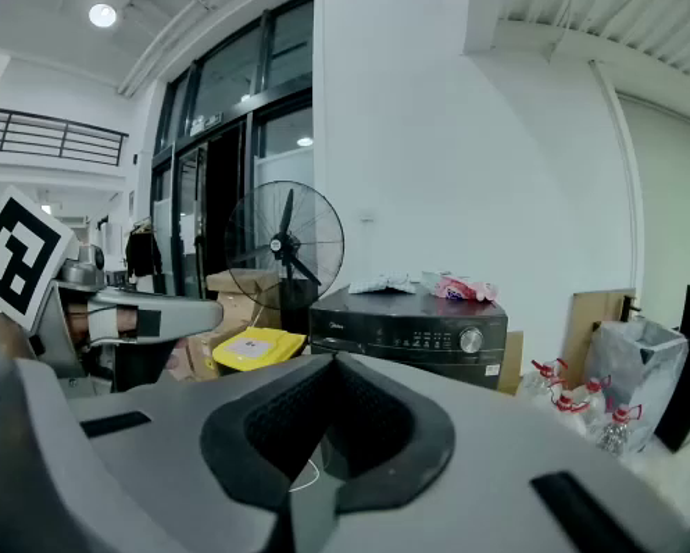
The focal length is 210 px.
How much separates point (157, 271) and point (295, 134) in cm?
282.4

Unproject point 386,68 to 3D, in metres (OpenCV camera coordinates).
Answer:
(0.318, -1.453, 1.058)

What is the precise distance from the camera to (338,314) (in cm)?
63.0

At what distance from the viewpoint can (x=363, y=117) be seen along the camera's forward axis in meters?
1.189

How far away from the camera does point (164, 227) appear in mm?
2458

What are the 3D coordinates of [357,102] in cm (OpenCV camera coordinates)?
(10.1, -121.2, 117.6)

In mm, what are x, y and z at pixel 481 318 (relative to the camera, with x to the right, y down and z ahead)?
(347, 114, 490)

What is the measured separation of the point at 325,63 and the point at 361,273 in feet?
5.583

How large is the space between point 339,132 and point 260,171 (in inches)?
40.60

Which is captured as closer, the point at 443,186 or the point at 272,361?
the point at 272,361

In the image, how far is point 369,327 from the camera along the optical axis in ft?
1.940

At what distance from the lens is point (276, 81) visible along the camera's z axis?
1715 mm

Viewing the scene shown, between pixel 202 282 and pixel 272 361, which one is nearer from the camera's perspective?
pixel 272 361

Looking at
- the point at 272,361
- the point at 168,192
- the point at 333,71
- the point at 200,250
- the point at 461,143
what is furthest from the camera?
the point at 168,192

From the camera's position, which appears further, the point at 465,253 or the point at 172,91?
the point at 172,91

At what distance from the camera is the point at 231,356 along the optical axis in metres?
0.876

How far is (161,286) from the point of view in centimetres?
260.6

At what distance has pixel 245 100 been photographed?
5.607 feet

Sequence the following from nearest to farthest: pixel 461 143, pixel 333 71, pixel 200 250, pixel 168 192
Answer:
pixel 461 143, pixel 333 71, pixel 200 250, pixel 168 192

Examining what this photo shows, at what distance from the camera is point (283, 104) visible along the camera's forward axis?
1.658m

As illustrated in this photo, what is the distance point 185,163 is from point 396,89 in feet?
9.392

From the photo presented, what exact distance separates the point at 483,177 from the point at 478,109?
1.519 ft

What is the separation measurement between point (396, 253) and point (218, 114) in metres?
2.635
